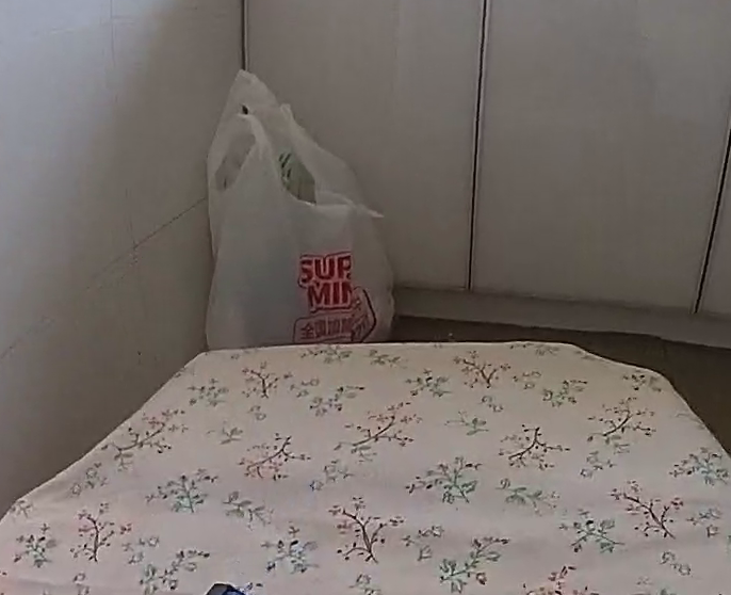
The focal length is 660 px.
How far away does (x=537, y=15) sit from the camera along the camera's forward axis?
3.036ft

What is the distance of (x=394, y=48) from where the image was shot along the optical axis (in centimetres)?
100.5

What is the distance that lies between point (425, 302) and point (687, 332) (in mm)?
480

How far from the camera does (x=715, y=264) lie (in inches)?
39.70

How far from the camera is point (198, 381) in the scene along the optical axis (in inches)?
24.31

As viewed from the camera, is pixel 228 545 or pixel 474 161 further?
pixel 474 161

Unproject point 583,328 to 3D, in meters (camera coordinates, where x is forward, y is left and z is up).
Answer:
(1.132, -0.388, -0.052)

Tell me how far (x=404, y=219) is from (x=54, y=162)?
61.3cm

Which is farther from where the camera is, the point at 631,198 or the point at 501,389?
the point at 631,198

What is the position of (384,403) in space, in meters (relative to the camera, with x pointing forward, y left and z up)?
(0.562, -0.016, -0.091)

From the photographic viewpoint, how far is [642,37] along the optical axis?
2.927 feet

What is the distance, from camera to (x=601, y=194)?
101.7 cm

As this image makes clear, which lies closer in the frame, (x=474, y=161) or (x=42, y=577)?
(x=42, y=577)

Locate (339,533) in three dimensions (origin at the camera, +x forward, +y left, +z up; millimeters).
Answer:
(428, 22, -158)

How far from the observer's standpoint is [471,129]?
1.029 meters

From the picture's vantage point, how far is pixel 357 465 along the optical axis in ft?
1.607

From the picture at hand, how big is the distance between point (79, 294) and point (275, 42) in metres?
0.541

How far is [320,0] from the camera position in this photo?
100.0cm

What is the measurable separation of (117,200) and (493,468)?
59.6cm

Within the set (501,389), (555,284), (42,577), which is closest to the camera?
(42,577)

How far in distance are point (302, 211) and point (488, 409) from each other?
503 millimetres

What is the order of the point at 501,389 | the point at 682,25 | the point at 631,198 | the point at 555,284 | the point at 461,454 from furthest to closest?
the point at 555,284
the point at 631,198
the point at 682,25
the point at 501,389
the point at 461,454

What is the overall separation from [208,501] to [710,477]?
387 mm
